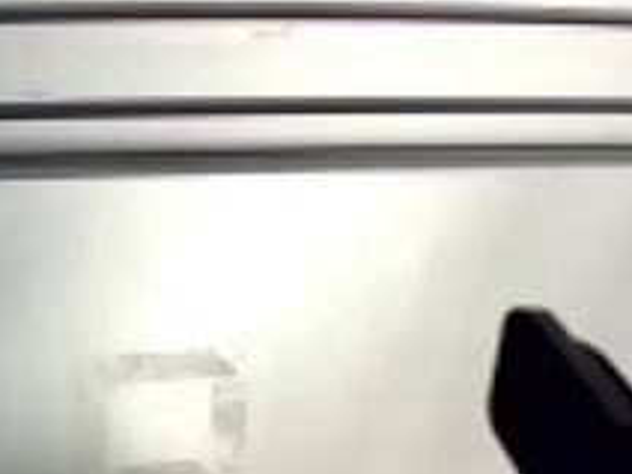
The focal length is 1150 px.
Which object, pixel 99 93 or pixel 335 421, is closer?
pixel 99 93

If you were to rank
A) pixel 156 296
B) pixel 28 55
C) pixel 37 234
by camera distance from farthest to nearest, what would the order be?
1. pixel 156 296
2. pixel 37 234
3. pixel 28 55

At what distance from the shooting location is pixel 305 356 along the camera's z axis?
63.9cm

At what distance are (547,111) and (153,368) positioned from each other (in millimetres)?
256

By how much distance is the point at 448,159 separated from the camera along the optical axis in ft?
1.990

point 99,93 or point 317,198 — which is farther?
point 317,198

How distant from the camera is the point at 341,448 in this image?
0.680 m

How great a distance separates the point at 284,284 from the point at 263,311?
0.74 inches

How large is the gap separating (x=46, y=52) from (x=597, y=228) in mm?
327

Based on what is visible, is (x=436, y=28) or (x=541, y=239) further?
(x=541, y=239)

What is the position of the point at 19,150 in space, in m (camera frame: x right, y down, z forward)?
(-0.145, -0.042, 0.546)

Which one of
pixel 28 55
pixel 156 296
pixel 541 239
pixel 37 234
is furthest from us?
pixel 541 239

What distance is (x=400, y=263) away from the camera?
2.051ft

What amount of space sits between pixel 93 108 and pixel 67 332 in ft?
0.402

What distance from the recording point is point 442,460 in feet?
2.322

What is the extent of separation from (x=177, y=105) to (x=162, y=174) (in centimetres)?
3.5

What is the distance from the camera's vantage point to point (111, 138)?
55.7cm

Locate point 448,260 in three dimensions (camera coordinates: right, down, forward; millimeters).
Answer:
(74, 13, 632)

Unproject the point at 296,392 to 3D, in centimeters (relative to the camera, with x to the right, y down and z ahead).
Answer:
(-1.0, 8.8, 65.0)

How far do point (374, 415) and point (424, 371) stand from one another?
0.040 metres

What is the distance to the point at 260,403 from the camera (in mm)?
648

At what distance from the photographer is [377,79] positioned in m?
0.577

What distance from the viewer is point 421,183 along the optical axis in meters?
0.602
